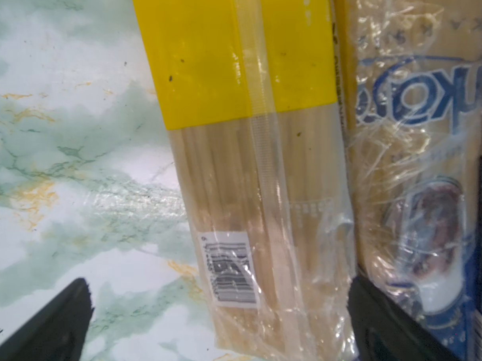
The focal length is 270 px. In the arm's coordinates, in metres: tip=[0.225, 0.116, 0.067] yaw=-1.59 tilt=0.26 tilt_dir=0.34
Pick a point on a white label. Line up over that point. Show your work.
White label: pixel (227, 253)
Where the gripper would land: (218, 250)
Offset right in the image: about 0.004 m
Offset up in the image: about -0.001 m
Image right, in the arm's axes = (cos(yaw), sin(yaw)) = (cos(-1.59), sin(-1.59)) = (-0.019, -1.000)
Image up, in the arm's axes = (-sin(yaw), cos(yaw)) = (1.000, -0.019)
Move = offset right * image right + offset up * image up = 0.004 * (-0.019, -1.000) + (-0.001) * (1.000, -0.019) = (-0.001, -0.004) m
Target = tip + move = (0.225, 0.116) + (-0.001, -0.004) = (0.224, 0.112) m
Distance to move = sqrt((-0.001)^2 + (-0.004)^2) = 0.004 m
Lined up before the move (within 0.02 m)? 0.004 < 0.02, so yes
